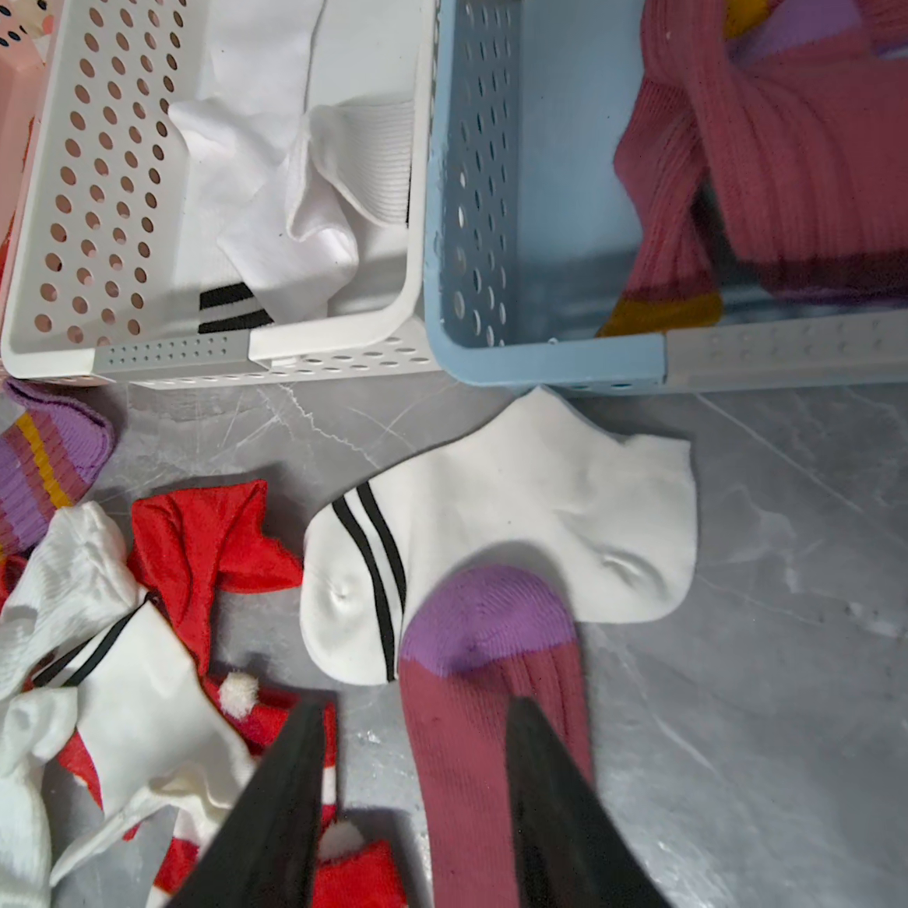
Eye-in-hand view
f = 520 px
**Question:** Quick one: lateral offset from the jaws to the maroon-purple sock at (492, 637)? I need it in cm.
**Answer:** 3.5 cm to the right

**Question:** Determine the displacement, expressed in the gripper frame, that brings the fingertips to the blue basket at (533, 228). I need it in cm.
**Answer:** 5.9 cm to the right; 5.7 cm up; 18.9 cm forward

**Question:** I need to know whether the white sock at (564, 501) is less than 20 cm from the hand's fingertips.
**Answer:** yep

**Question:** Tell me how far into the scene the maroon-purple sock at (492, 637) sits, measured from the camera. I need it in cm.
**Answer:** ~20.5 cm

